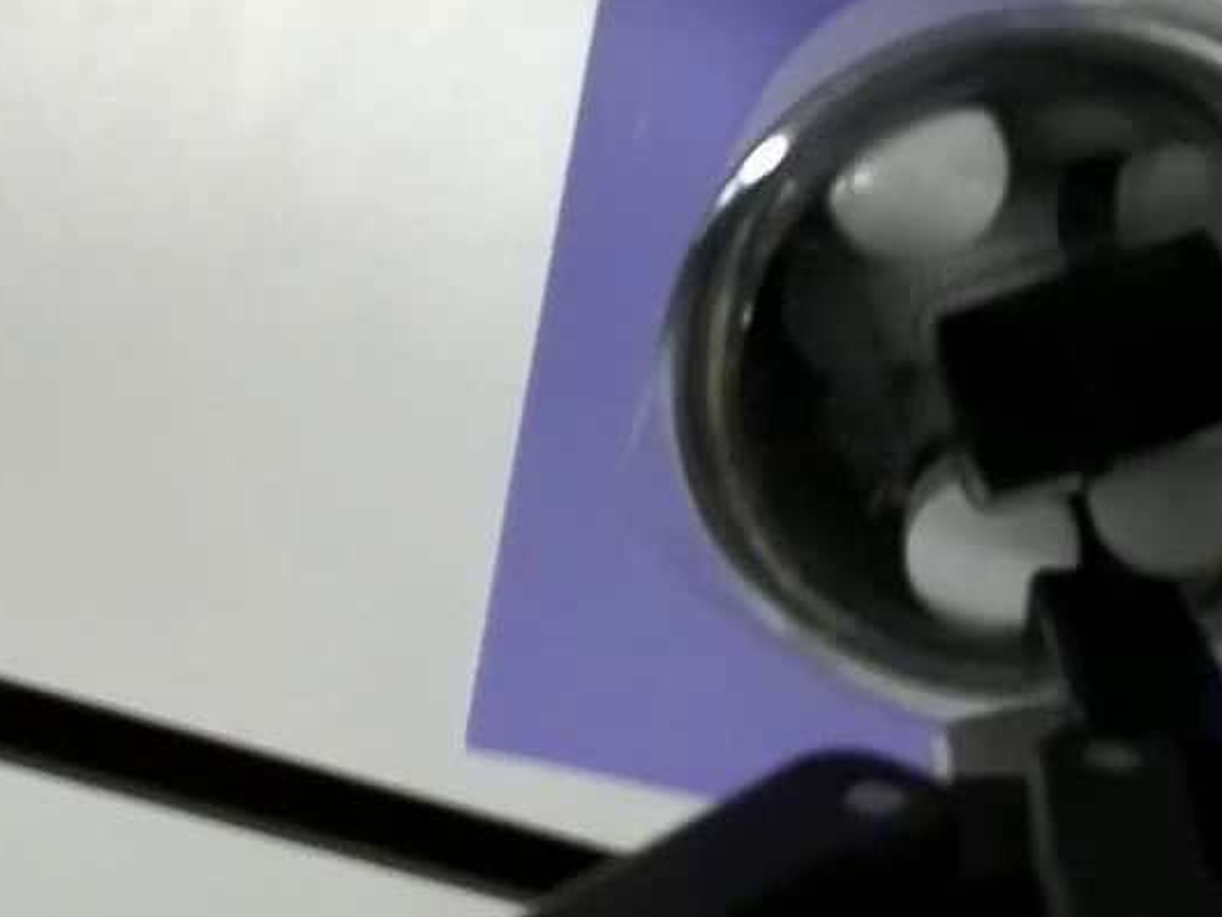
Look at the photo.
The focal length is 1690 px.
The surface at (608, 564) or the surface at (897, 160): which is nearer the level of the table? It's the surface at (608, 564).
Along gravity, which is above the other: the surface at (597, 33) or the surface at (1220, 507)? It's the surface at (1220, 507).
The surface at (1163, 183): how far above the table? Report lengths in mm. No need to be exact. Its height is 85 mm.
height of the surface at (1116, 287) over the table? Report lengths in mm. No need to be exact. Its height is 92 mm.
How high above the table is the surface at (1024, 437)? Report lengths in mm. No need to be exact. It's 94 mm up.
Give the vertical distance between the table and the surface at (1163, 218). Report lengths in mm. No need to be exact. It's 84 mm up.
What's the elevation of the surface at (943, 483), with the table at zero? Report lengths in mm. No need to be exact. It's 90 mm up.
